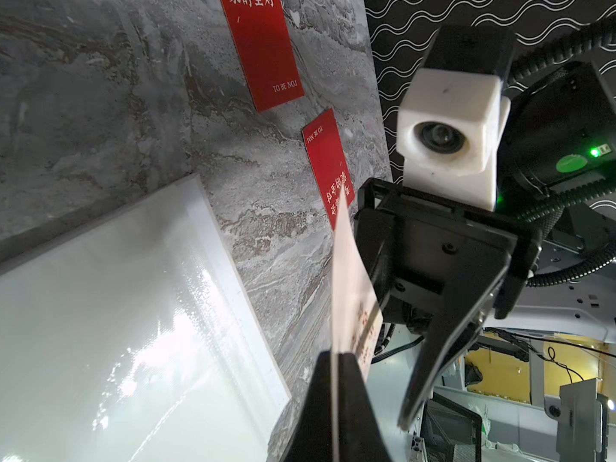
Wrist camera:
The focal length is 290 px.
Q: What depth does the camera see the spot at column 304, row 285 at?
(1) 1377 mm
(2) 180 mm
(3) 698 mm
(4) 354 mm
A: (4)
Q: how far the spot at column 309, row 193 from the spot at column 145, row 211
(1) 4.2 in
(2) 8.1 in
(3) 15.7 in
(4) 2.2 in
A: (2)
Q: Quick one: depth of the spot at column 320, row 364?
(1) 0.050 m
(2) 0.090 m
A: (2)
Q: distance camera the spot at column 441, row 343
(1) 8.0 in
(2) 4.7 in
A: (2)
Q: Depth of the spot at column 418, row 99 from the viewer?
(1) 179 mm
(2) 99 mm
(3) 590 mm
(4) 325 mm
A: (2)
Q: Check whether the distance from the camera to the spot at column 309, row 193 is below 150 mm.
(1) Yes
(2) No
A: (2)
